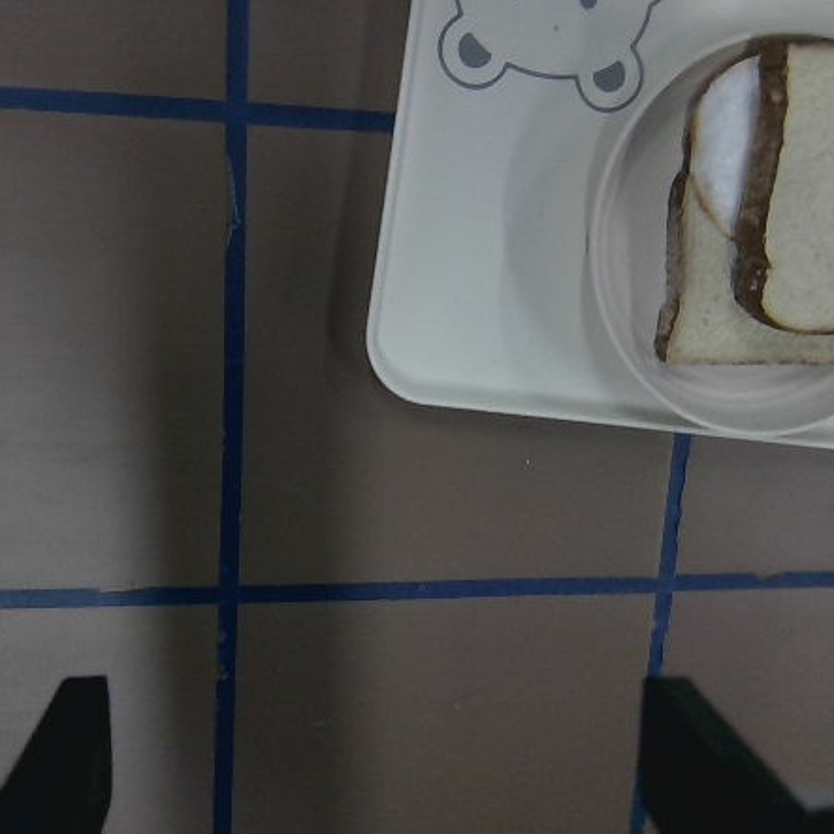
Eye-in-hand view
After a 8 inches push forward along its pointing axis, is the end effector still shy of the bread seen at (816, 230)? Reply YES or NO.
YES
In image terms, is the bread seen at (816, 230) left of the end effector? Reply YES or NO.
NO
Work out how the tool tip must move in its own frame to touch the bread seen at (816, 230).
8.9 inches to the right, 4.0 inches up, 10.3 inches forward
